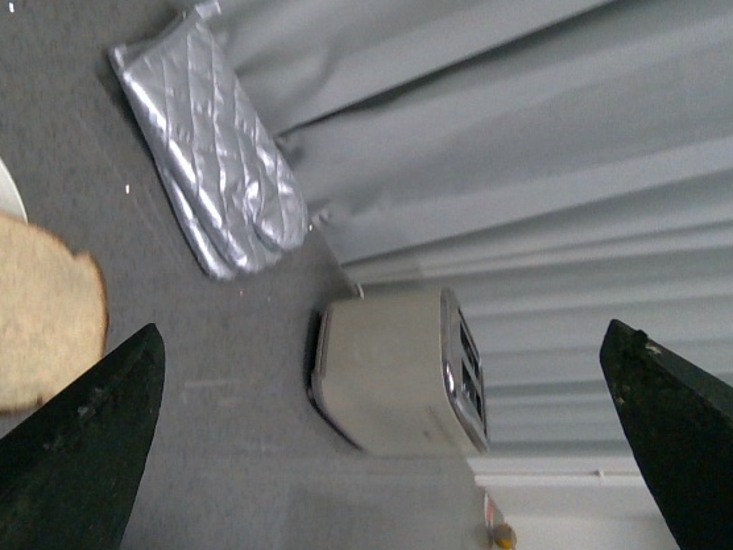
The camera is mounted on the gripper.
- sideways alignment to the bread located at 7,322 (cm; positive means right): -18.1
- viewer distance to the bread located at 7,322 (cm): 27.8
